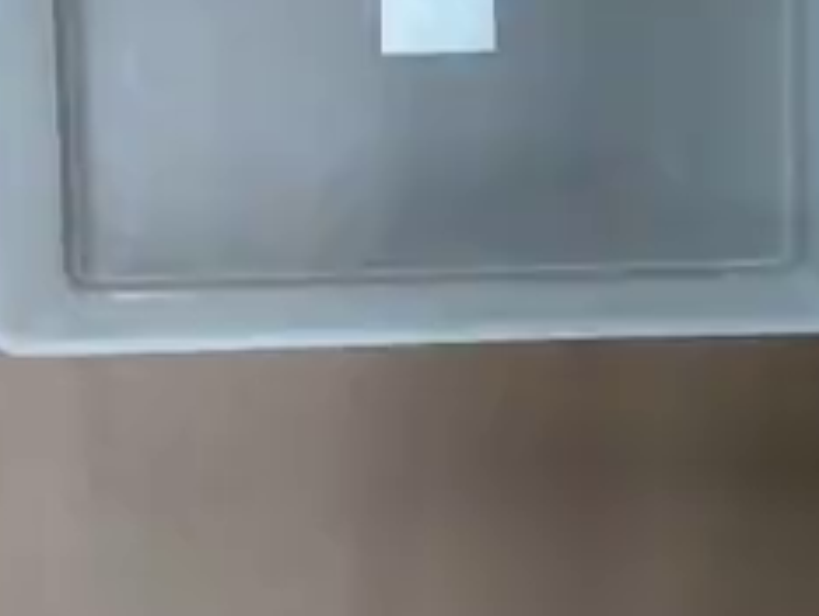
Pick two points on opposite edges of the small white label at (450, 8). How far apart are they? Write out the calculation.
Actual size ≈ 4.4 cm
Endpoints: (383, 8), (491, 8)
Size in pixels = 491 - 383 = 108 px
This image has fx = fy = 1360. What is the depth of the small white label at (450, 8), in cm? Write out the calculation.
Distance from the camera = focal length · actual size / size in pixels = 1360 · 4.4 / 108 = 55.4 cm
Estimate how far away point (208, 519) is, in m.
0.559
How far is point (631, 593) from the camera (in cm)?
56.0
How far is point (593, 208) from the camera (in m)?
0.554
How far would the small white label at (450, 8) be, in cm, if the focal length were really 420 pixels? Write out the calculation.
Distance from the camera = focal length · actual size / size in pixels = 420 · 4.4 / 108 = 17.1 cm
